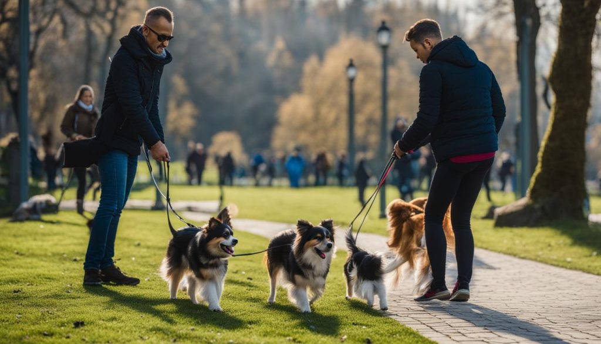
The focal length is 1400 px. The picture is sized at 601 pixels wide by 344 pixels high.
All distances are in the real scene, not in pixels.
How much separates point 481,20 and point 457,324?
4487cm

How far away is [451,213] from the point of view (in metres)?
13.2

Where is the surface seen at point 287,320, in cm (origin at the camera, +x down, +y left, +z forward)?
(125, 11, 1179)

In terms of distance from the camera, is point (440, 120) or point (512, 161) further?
point (512, 161)

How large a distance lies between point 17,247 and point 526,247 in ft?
27.1

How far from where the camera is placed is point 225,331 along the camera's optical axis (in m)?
10.7

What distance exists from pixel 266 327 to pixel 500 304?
3.22m

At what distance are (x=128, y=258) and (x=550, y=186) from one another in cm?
1153

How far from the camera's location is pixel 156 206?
37.0 meters

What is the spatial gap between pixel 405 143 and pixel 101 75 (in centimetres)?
5766

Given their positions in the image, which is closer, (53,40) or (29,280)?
(29,280)

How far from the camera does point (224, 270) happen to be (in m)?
12.7

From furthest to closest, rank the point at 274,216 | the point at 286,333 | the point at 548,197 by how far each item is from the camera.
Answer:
1. the point at 274,216
2. the point at 548,197
3. the point at 286,333

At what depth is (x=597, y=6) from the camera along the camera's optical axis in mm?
27260

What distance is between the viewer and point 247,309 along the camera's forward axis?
12680 mm

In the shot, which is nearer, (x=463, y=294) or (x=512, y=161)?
(x=463, y=294)

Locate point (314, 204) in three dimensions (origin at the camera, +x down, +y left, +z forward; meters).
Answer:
(1.07, -0.45, 45.78)

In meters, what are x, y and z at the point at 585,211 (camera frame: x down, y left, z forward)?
(0.82, -5.94, 29.24)

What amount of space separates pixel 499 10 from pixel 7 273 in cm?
3915

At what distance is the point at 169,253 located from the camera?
13.3m

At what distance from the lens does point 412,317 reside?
12181 millimetres

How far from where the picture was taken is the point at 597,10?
27317 millimetres

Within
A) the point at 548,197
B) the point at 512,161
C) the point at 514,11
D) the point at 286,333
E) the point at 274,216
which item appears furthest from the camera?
the point at 512,161
